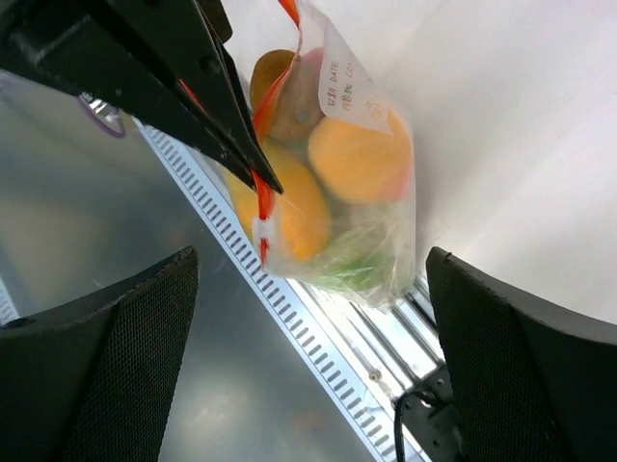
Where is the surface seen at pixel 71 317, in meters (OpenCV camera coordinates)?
(-0.054, 0.019, 0.084)

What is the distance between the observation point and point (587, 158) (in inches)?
13.82

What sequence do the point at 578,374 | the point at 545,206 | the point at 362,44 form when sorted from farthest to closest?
the point at 362,44 > the point at 545,206 > the point at 578,374

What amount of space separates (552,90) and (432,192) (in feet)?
0.491

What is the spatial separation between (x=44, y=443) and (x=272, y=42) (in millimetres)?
492

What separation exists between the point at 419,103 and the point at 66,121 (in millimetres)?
526

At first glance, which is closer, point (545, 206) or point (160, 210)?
point (545, 206)

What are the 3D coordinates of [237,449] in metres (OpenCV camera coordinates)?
(-0.087, 0.250, 0.433)

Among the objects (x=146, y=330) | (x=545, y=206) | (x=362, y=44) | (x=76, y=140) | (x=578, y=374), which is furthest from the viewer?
(x=76, y=140)

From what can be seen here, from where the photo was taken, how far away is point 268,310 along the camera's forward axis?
43.8 centimetres

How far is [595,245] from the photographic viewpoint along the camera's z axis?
342mm

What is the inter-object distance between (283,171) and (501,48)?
0.304m

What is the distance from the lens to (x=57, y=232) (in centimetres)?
55.1

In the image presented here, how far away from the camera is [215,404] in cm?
44.7

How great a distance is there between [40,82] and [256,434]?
412mm

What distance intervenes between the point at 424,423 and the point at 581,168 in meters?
0.286

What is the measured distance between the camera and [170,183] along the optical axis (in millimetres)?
503

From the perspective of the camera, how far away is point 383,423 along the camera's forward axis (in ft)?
1.260

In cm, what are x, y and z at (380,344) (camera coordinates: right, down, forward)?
(7.1, 11.6, 39.5)

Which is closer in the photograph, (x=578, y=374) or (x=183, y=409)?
(x=578, y=374)

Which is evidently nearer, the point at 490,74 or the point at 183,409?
the point at 490,74

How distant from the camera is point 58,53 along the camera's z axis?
0.112 metres

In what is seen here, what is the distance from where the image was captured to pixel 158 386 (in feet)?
0.370
